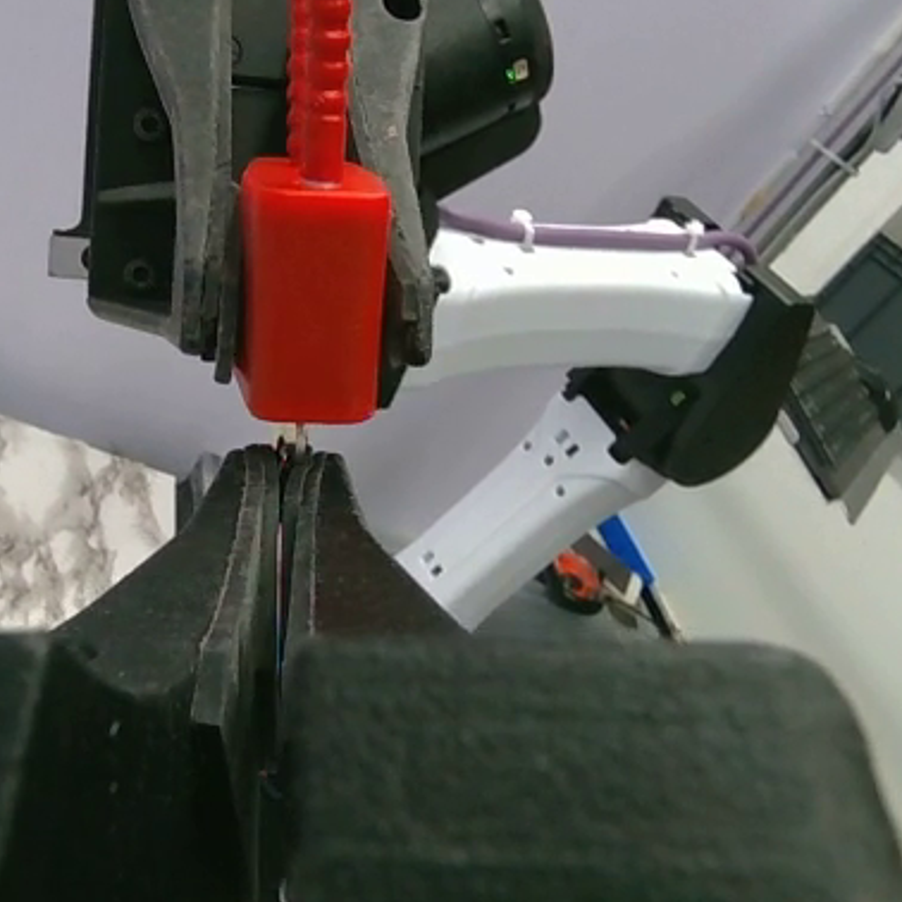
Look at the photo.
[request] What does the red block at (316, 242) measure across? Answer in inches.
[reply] 0.7 in.
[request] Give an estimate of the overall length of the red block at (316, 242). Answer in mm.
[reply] 30 mm.
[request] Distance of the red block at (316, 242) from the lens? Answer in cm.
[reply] 11.4 cm.
